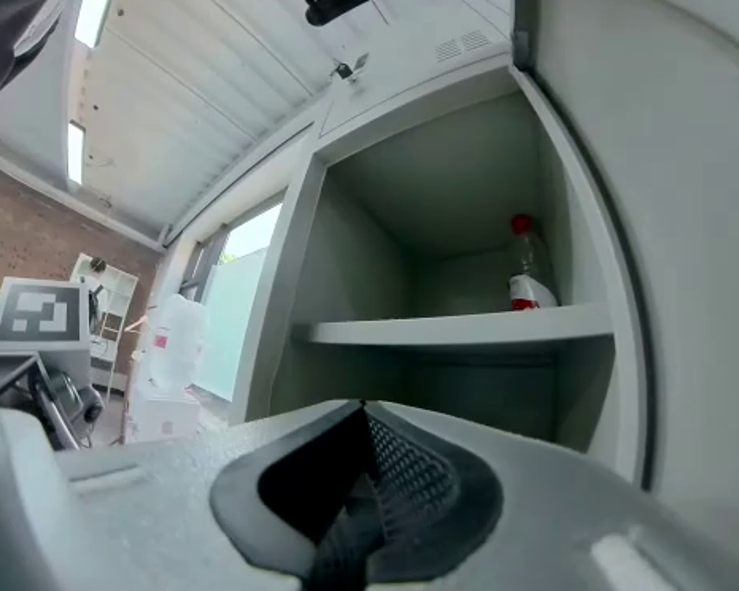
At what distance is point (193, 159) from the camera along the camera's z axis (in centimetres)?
201.9

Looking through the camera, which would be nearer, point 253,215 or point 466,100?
point 466,100

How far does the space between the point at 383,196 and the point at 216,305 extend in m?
2.477

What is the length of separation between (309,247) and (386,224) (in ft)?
0.672

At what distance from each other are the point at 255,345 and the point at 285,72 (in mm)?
2018

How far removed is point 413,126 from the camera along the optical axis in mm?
228

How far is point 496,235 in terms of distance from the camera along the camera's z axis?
17.36 inches

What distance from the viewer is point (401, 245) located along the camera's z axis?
51.0 centimetres

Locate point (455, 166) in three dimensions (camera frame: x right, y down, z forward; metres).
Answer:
(0.116, -0.174, 0.288)

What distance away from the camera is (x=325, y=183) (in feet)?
1.027

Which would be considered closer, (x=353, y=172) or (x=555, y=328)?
(x=555, y=328)

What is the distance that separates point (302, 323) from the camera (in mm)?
259

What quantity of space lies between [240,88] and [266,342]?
7.200 feet

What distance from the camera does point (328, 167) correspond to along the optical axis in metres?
0.301

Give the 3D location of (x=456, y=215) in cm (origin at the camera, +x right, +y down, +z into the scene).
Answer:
(15.4, -14.1, 39.7)

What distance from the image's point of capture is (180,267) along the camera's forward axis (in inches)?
121.76

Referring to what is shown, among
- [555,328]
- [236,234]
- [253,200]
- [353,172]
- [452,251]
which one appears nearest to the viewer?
[555,328]

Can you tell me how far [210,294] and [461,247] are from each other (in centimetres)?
275.7

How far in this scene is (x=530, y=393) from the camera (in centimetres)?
38.8

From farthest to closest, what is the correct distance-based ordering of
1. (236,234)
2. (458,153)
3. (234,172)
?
(236,234) → (234,172) → (458,153)

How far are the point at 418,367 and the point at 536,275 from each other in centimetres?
30.8

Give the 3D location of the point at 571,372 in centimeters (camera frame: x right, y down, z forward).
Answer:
(26.1, 10.3, 25.2)

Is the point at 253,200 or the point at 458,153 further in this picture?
the point at 253,200
